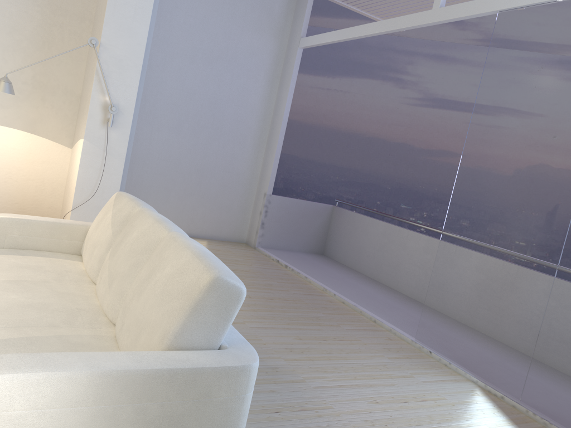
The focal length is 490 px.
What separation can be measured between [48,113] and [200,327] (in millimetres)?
3604

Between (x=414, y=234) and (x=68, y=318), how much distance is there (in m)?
4.39

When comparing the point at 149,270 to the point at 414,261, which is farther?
the point at 414,261

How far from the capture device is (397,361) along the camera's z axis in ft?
11.9

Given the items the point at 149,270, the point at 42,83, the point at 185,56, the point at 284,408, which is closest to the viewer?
the point at 149,270

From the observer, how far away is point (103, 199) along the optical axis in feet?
13.7

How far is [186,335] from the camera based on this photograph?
66.2 inches

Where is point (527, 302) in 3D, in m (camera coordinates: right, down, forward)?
(1.62, 0.60, 3.32)

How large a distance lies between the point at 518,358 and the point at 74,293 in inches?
111

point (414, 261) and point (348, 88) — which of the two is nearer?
point (414, 261)

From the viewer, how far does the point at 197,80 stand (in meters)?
6.27

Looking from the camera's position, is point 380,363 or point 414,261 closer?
point 380,363

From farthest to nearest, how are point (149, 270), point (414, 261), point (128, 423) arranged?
1. point (414, 261)
2. point (149, 270)
3. point (128, 423)

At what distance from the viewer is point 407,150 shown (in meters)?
9.32

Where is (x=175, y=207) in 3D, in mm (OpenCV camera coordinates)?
(-1438, -84, 6458)

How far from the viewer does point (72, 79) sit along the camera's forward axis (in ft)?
14.9

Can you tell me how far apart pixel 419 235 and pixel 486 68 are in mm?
2317

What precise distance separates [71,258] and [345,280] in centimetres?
349

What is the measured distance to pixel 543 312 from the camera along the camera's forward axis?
3.21 metres

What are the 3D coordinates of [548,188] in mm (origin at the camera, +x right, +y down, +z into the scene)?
(1755, -169, 3301)

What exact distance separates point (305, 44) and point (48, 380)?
5.72 m

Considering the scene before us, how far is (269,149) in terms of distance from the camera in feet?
22.3

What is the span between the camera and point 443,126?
9.10 m
